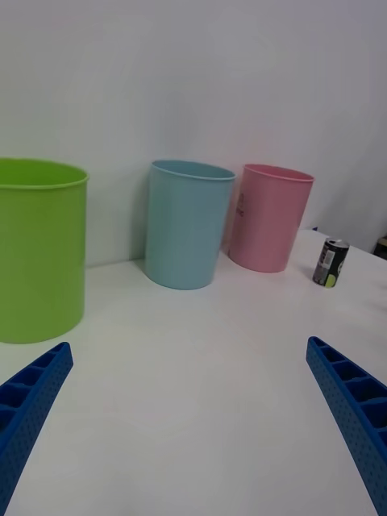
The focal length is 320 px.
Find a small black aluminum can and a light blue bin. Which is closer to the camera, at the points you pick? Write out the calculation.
Small black aluminum can: pixel (330, 263), depth ≈ 66.4 cm
Light blue bin: pixel (188, 223), depth ≈ 52.6 cm
Compare the depths: 52.6 < 66.4
Answer: light blue bin
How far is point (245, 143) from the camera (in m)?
0.72
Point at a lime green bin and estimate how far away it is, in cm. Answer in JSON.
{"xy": [36, 247], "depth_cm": 37.1}
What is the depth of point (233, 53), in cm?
60.1
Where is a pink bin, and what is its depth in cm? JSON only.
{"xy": [267, 216], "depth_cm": 65.1}
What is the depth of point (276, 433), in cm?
34.6
